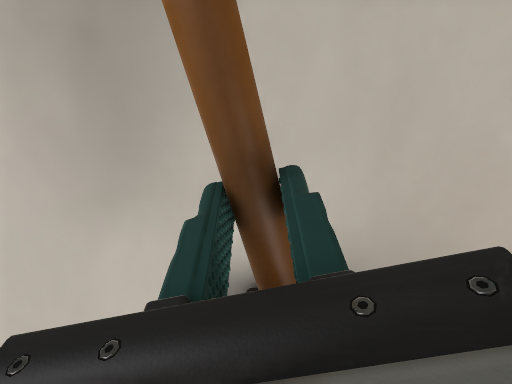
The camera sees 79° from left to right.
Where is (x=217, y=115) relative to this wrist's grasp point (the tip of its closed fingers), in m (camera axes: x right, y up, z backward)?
(-0.015, 0.029, 0.035)

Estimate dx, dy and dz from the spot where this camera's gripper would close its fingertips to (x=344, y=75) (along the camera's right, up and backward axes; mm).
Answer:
(71, 93, -95)

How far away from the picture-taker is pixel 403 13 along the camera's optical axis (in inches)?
8.92

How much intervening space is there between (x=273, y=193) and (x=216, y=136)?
0.036 m

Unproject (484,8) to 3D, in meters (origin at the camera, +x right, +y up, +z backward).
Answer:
(0.167, 0.134, -0.226)

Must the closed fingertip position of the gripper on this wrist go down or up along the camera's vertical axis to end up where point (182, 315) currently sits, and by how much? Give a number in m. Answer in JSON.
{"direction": "down", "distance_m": 0.026}

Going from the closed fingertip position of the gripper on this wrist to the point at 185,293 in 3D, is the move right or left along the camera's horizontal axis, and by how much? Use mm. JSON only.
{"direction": "left", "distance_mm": 20}

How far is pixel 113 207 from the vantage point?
0.305 metres

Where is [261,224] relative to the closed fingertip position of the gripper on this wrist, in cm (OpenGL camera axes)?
(0.3, -1.5, 1.2)

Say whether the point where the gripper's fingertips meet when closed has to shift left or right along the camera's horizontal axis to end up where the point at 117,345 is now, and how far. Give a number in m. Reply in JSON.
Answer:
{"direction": "left", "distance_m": 0.028}

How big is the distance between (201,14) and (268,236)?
93mm

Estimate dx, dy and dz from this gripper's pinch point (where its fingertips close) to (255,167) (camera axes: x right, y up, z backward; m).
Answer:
(0.000, 0.010, 0.025)

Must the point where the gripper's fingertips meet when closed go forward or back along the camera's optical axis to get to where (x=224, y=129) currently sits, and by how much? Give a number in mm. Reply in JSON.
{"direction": "back", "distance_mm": 33}

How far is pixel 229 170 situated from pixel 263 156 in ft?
0.050

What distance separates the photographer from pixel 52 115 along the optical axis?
0.849 feet

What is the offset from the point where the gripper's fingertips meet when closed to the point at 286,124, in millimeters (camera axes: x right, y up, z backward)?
(26, 58, -114)

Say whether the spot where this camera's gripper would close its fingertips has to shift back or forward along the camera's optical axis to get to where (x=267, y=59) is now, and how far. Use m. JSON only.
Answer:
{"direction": "forward", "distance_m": 0.088}

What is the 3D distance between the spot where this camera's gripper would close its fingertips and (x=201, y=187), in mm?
152

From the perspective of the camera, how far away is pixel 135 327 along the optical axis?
0.065m

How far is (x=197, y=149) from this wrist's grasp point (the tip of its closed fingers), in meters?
0.139
